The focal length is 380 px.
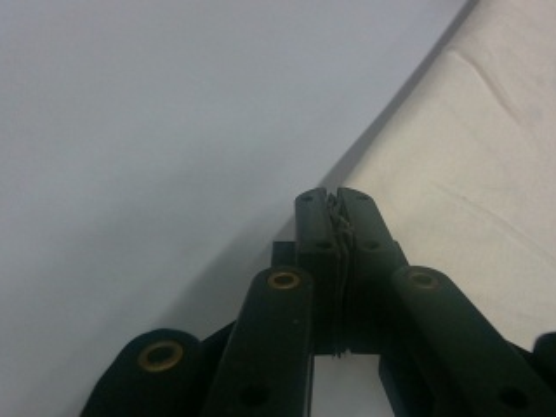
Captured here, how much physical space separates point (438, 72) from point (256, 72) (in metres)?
0.089

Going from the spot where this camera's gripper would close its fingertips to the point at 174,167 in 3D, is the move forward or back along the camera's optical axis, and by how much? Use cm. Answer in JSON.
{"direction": "forward", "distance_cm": 3.0}

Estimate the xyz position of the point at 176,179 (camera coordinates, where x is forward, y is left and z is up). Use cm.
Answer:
(14.1, 3.7, 1.1)

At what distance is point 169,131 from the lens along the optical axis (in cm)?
15.1

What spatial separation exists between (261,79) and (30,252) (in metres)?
0.110

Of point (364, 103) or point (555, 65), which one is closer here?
point (364, 103)

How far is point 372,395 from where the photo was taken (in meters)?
0.113

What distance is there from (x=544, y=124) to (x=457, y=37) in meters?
0.064

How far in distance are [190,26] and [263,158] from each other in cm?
8.1

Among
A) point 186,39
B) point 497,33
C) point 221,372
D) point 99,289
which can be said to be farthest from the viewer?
point 497,33

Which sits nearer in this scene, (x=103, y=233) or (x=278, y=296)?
(x=278, y=296)

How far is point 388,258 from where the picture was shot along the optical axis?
0.081 m

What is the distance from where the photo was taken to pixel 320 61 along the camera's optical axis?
0.175 m

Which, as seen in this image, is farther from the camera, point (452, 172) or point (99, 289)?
point (452, 172)

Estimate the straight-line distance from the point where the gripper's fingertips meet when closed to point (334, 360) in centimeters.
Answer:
3.7

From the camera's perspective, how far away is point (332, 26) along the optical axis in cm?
18.8

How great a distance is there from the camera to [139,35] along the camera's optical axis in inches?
6.83

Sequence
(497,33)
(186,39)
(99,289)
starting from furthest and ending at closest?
(497,33) > (186,39) > (99,289)

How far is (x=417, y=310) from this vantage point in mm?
65

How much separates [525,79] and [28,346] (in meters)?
0.235

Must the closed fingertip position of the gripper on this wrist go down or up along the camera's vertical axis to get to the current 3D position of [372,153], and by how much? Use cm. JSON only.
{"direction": "up", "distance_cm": 3.0}

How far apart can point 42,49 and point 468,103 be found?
191 mm

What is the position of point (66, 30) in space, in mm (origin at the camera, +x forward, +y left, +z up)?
(171, 94, 79)

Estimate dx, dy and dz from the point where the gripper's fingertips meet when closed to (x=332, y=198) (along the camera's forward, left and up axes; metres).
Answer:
(0.005, -0.002, 0.011)

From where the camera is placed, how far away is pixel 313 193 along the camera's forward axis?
117 millimetres

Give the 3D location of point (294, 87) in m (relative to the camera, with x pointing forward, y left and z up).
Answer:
(0.166, -0.007, 0.053)

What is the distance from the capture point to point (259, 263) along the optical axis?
130 millimetres
